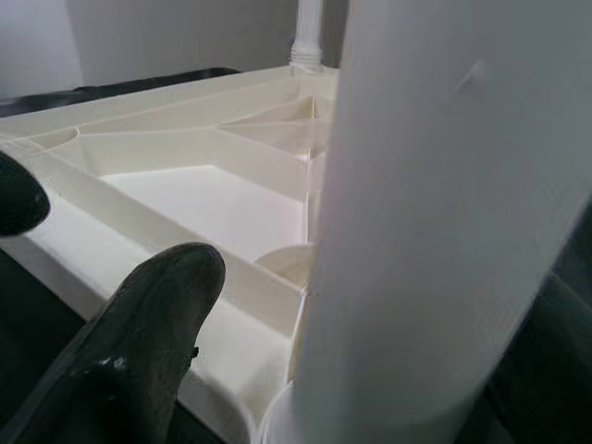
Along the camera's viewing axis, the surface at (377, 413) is 64mm out.
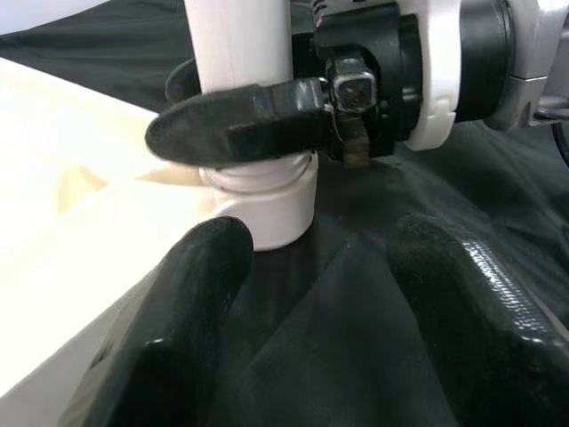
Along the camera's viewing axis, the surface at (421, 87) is 113mm out.
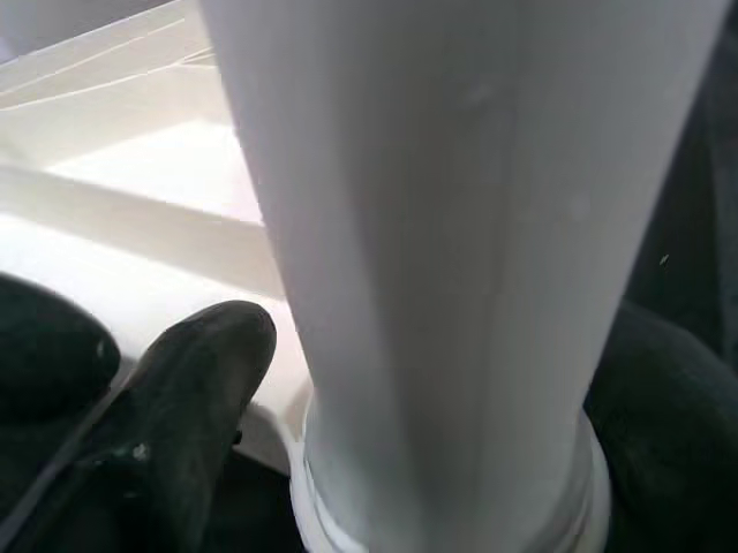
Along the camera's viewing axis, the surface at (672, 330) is 63mm out.
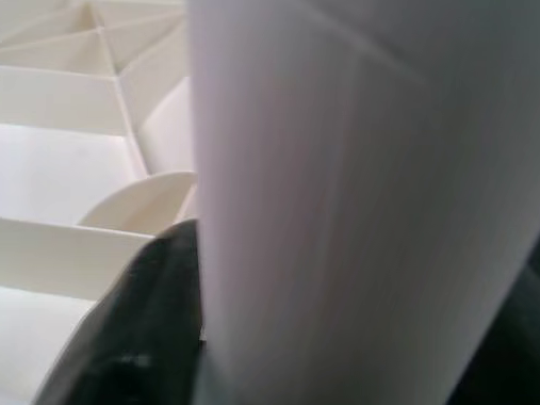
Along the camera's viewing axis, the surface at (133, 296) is 62mm out.
